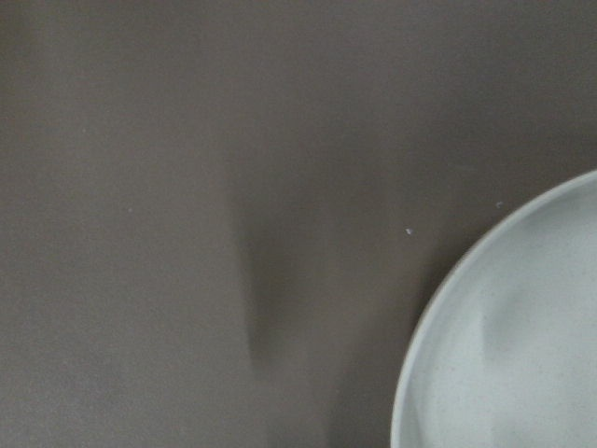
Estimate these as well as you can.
Guess how far the point at (x=502, y=319) is from the lens.
Answer:
0.174 m, roughly.
How far off is the point at (x=505, y=328) from whoever took this picture?
Answer:
Its depth is about 0.174 m.
Distance of the point at (x=235, y=189) from the lens?
Answer:
I'd say 0.160 m.
Depth reading at the point at (x=64, y=233)?
Answer:
It's 0.155 m away.
depth from camera for the point at (x=494, y=76)
Answer:
About 0.164 m from the camera.
The point at (x=216, y=396) — depth?
Answer:
Depth: 0.169 m.
Quick check: how far is the point at (x=235, y=189) from the point at (x=64, y=233)?
Answer:
Looks like 0.063 m.
Give the depth of the point at (x=10, y=76) relative to the camera.
Answer:
It's roughly 0.147 m from the lens.
